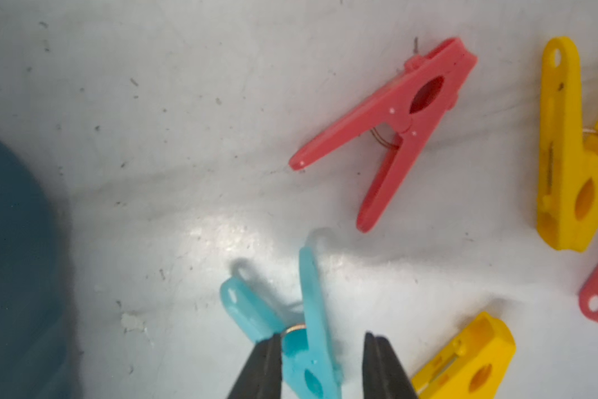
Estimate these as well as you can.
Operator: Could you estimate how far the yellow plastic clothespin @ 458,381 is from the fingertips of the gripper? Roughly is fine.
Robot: ~5 centimetres.
